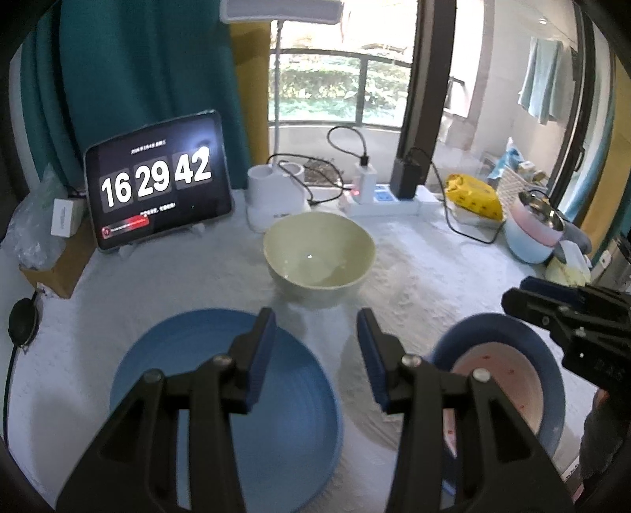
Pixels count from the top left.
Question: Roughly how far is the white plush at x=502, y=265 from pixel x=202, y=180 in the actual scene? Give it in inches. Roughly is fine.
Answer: I can't spot any white plush.

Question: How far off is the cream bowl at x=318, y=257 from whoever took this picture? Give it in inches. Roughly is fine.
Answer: roughly 12 inches

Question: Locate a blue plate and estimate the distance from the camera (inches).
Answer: x=284, y=421, 7 inches

